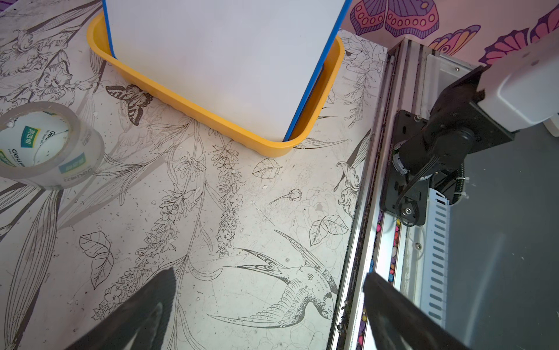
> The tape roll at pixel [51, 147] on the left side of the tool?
Yes.
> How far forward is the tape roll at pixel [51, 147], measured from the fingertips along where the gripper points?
0.211m.
